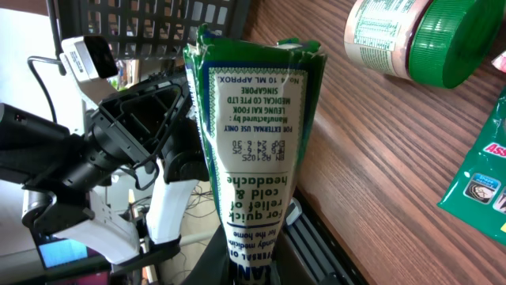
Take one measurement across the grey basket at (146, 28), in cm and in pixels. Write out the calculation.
Real size ≈ 26.1 cm
Edge pixels: (61, 29), (242, 29)
Size in pixels = 242 - 61 = 181 px
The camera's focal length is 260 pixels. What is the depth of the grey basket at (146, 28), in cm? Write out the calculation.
Depth = focal length · real size / size in pixels = 260 · 26.1 / 181 = 37.5 cm
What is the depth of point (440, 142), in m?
0.217
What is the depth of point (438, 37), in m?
0.157
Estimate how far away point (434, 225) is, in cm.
22.6
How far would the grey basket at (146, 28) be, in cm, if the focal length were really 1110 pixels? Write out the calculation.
Depth = focal length · real size / size in pixels = 1110 · 26.1 / 181 = 160.1 cm
